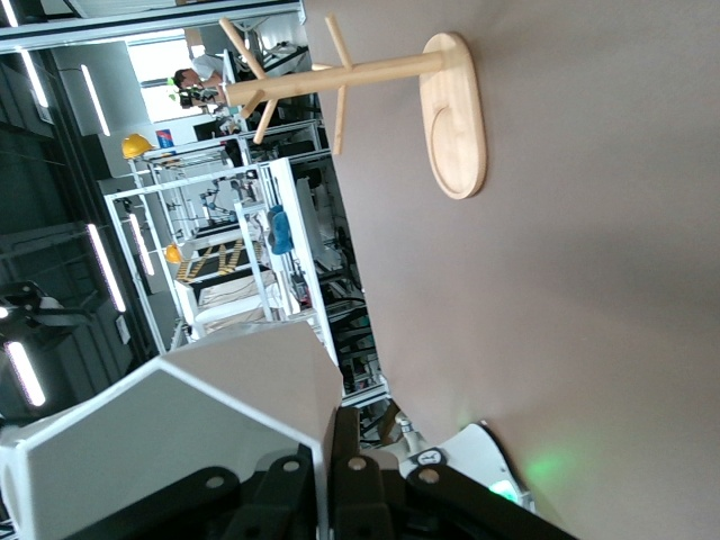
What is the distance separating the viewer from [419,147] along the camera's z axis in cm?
74.5

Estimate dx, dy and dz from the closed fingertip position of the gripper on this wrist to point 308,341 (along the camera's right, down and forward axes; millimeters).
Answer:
(-11, -32, 12)

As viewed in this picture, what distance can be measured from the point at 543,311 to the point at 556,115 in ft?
0.76

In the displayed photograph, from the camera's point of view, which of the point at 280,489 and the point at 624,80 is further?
the point at 624,80

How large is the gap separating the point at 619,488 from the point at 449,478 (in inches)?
19.99

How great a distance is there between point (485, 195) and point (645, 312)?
0.851 feet

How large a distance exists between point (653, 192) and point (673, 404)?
7.65 inches

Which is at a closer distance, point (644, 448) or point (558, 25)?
point (558, 25)

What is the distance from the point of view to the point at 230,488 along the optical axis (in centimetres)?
10.7

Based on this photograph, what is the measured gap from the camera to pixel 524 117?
476mm

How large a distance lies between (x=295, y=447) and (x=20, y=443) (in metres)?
0.09

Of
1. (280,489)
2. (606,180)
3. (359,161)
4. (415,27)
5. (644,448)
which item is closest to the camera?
(280,489)

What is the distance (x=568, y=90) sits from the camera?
0.41m

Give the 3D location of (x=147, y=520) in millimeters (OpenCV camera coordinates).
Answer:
(-47, 55, 95)

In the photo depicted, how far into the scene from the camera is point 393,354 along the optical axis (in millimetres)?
1255

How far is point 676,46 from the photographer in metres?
0.31

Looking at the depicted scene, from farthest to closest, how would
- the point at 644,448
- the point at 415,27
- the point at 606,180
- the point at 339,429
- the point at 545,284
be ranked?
1. the point at 415,27
2. the point at 545,284
3. the point at 644,448
4. the point at 606,180
5. the point at 339,429

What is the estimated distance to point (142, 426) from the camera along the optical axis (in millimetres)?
145

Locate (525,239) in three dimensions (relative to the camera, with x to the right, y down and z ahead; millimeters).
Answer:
(200, -40, 534)

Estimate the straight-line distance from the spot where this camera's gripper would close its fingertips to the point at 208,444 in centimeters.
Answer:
4.9

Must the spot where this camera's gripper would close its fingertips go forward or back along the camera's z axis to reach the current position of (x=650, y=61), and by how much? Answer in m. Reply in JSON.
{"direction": "forward", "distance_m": 0.164}

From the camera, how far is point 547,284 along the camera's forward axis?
51.7cm

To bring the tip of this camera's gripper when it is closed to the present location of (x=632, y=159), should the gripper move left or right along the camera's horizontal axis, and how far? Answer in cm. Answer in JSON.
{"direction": "right", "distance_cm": 23.8}

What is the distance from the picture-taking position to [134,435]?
0.14 metres

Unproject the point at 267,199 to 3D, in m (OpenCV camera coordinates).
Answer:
(-0.639, -0.481, 2.906)

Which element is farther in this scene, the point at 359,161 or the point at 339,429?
the point at 359,161

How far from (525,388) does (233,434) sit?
544 millimetres
